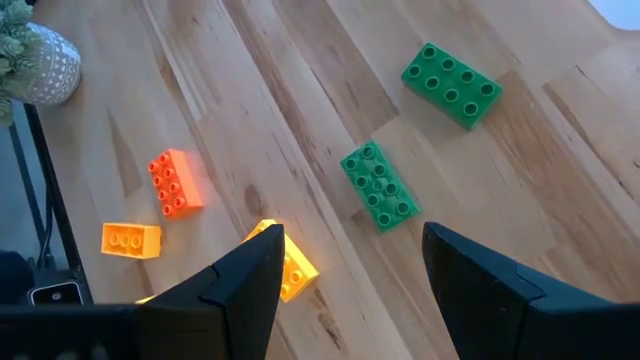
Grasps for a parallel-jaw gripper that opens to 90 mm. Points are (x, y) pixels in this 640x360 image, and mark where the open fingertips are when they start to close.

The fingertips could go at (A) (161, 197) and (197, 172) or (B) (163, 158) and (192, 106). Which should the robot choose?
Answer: A

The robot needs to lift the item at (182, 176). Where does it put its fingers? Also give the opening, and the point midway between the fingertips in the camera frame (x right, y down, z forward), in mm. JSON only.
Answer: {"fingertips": [[156, 205], [204, 167]], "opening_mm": 73, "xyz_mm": [-151, 6, 332]}

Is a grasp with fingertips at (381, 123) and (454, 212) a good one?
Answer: No

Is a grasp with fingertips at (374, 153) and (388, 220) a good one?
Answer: No

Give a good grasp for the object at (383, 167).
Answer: [[353, 205], [410, 167]]

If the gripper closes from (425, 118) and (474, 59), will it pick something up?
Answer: Yes

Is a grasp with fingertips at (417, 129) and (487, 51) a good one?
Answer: Yes

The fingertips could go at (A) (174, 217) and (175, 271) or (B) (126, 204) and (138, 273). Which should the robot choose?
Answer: B

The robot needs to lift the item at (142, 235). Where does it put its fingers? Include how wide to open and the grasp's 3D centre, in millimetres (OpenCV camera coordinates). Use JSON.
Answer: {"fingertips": [[135, 264], [139, 213]], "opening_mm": 54, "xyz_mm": [-204, 63, 349]}

